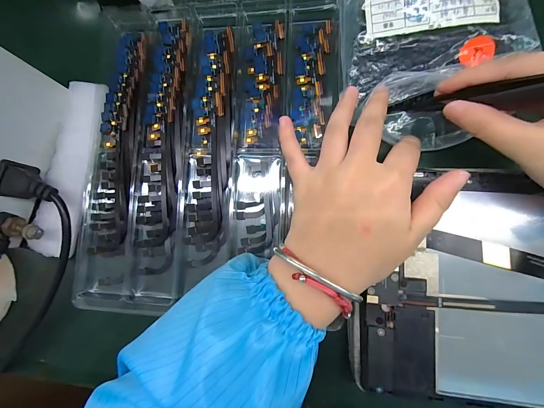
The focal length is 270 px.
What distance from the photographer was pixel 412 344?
185 millimetres

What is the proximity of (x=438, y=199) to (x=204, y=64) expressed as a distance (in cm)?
20.1

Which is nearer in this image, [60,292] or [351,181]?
[351,181]

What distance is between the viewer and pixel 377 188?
0.543 feet

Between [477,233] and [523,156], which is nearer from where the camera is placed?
[523,156]

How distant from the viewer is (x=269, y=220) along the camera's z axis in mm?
222

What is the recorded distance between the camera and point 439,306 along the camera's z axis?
7.29 inches

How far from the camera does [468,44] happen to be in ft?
0.70

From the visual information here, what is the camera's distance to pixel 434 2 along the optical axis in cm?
20.6

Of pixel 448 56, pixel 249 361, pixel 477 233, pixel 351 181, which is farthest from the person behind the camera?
pixel 448 56

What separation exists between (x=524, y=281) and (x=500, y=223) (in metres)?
0.04

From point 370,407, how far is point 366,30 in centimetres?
27.4

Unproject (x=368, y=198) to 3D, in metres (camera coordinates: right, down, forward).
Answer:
(0.056, -0.004, 0.165)

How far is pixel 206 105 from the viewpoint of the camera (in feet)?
0.73

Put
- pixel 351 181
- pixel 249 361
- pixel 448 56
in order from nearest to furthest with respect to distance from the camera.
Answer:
1. pixel 249 361
2. pixel 351 181
3. pixel 448 56

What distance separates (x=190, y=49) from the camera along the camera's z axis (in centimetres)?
22.7

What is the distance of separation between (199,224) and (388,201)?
0.468 ft

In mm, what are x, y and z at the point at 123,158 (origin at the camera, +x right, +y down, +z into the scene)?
(-127, -39, 225)

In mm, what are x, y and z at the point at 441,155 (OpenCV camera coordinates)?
(131, -38, 219)

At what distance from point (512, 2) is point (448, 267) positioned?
21.4 centimetres

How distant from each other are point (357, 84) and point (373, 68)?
0.02m

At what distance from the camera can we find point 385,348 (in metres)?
0.19
